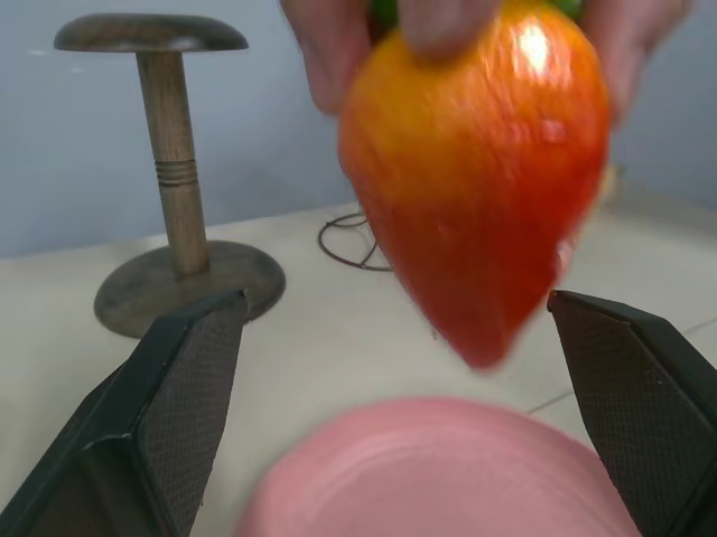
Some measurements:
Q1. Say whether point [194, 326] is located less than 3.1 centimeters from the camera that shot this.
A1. no

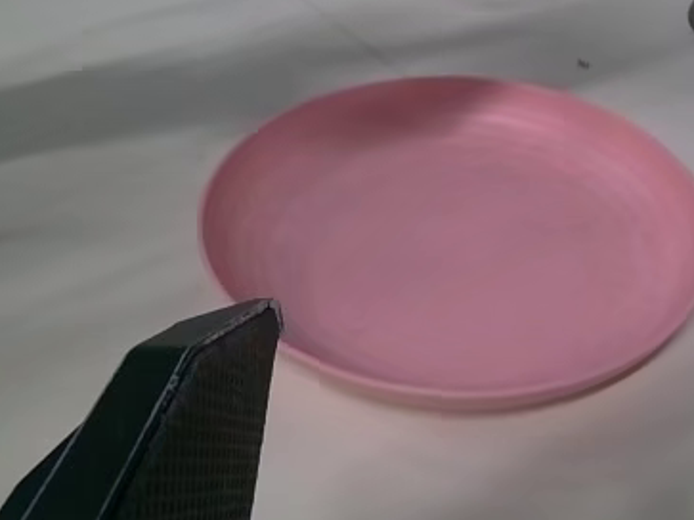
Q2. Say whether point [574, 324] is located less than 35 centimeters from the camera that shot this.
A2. yes

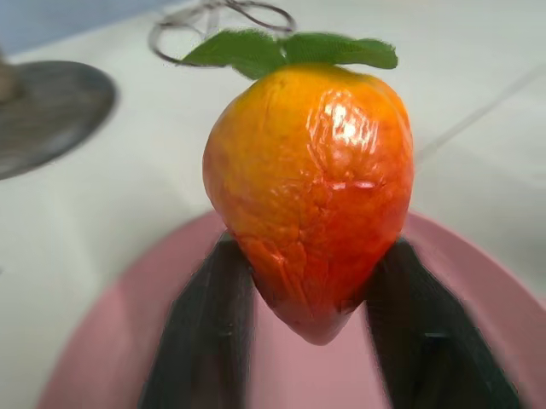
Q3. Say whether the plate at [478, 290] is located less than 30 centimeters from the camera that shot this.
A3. yes

